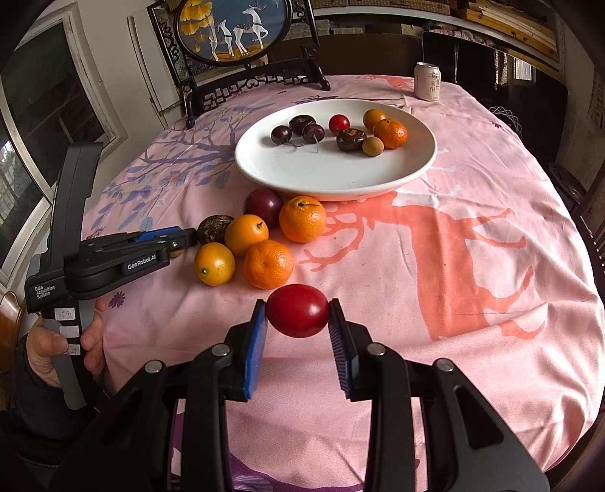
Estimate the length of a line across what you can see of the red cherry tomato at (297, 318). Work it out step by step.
Actual size ≈ 2.8 cm
Edges: (297, 283), (297, 338)
Apparent size = 338 - 283 = 55 px
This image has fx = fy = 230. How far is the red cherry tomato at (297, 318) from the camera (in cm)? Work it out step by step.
Distance from the camera = focal length × actual size / apparent size = 230 × 2.8 / 55 = 11.7 cm
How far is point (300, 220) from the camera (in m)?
0.185
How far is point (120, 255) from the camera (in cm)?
11.9
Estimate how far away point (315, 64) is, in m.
0.471
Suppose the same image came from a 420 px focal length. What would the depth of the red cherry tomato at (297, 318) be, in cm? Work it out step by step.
Distance from the camera = focal length × actual size / apparent size = 420 × 2.8 / 55 = 21.4 cm
